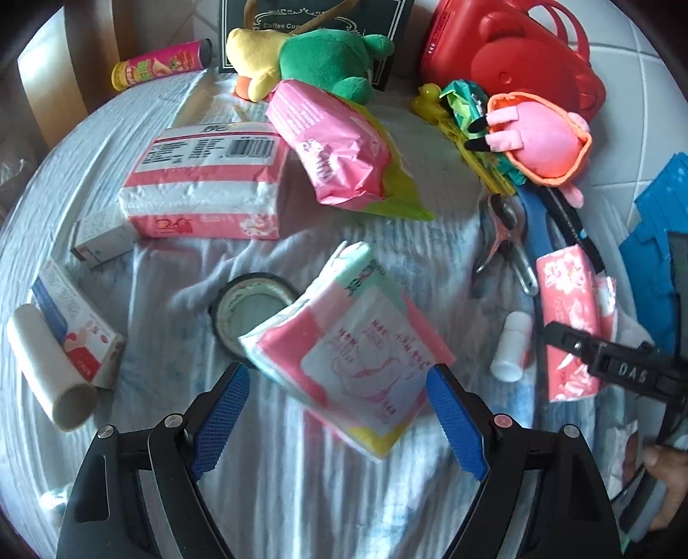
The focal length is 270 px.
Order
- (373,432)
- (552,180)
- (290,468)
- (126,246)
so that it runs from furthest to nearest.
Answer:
(552,180) > (126,246) > (290,468) > (373,432)

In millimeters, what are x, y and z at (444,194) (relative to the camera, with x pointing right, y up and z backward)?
(102, 96, -231)

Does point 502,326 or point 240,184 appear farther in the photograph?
point 502,326

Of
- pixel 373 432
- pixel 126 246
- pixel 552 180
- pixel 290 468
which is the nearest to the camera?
pixel 373 432

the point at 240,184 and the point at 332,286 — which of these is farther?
the point at 240,184

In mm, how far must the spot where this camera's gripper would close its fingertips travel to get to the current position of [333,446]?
53

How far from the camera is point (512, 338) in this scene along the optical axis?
165mm

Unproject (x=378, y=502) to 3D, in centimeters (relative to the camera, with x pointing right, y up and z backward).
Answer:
(2.4, -12.6, -12.2)

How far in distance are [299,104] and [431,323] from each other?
0.581ft

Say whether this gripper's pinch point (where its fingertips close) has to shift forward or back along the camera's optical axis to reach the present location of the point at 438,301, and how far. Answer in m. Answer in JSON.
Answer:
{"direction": "forward", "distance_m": 0.051}

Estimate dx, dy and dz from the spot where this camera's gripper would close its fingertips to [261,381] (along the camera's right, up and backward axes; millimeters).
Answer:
(-45, -16, -12)

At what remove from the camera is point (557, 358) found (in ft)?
0.46

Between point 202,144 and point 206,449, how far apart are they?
17.8 cm

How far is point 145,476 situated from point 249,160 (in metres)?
0.21

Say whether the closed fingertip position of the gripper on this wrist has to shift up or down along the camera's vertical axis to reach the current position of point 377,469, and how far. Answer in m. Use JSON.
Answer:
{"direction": "down", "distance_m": 0.070}

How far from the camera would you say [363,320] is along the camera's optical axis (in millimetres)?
108

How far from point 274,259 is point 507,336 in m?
0.18

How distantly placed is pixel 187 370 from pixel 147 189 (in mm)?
117

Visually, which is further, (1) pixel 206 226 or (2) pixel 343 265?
(1) pixel 206 226

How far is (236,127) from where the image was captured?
0.15 metres

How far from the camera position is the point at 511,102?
0.19 meters

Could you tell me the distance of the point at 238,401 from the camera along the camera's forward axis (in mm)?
98

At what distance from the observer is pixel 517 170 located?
22.9 centimetres

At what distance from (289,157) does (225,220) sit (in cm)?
5.8

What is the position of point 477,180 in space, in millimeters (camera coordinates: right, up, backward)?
(157, 129, -253)

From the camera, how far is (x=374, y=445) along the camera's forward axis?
0.342 feet

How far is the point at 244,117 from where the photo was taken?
23.7 centimetres
